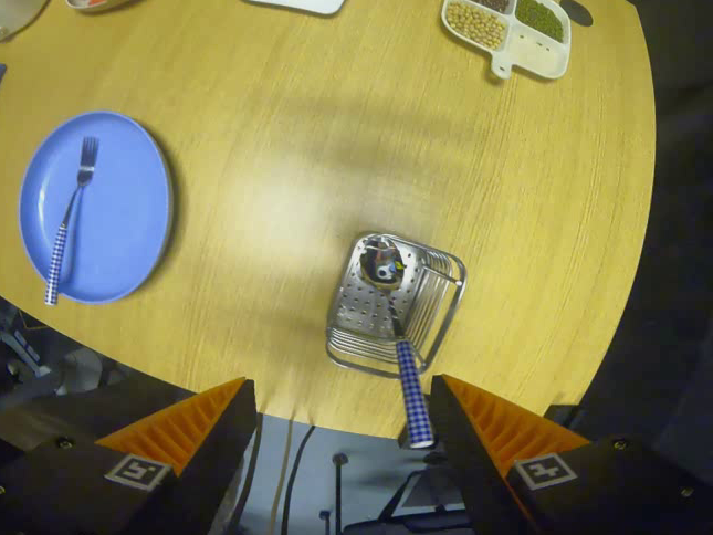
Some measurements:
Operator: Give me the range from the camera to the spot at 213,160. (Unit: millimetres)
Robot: 305 mm
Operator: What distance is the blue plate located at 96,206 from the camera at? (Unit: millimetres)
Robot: 295 mm
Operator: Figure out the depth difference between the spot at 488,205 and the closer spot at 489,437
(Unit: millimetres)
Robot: 229 mm
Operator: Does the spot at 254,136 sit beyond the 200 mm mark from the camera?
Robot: yes
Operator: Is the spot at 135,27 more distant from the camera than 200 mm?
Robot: yes
